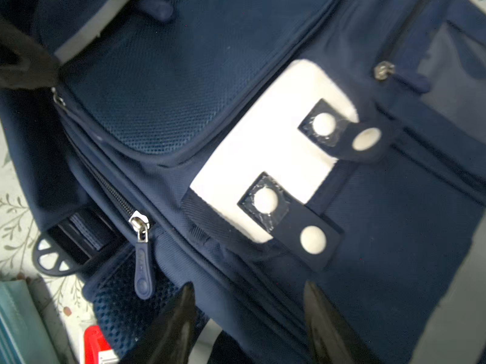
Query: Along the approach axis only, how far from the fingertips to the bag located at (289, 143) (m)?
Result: ~0.057 m
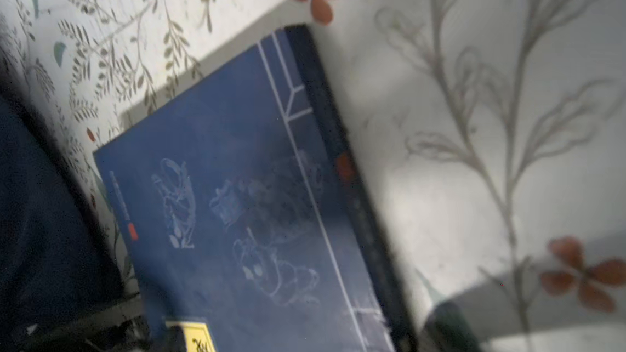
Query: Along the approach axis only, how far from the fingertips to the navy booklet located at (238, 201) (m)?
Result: ~0.032 m
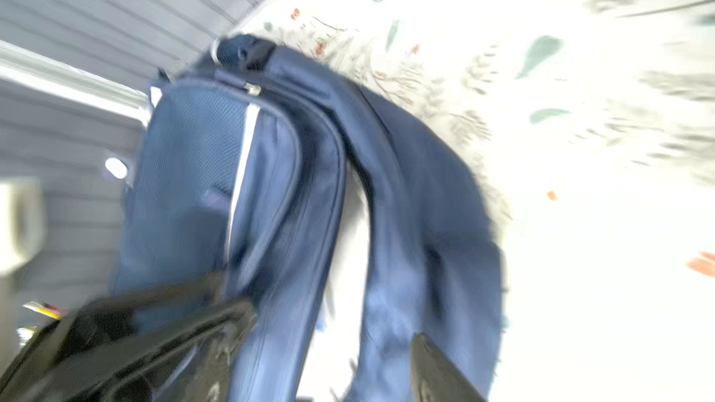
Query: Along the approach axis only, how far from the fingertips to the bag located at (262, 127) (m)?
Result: ~0.126 m
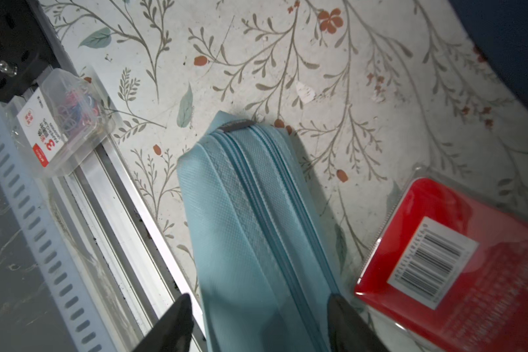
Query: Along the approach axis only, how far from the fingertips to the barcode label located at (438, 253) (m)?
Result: ~0.028 m
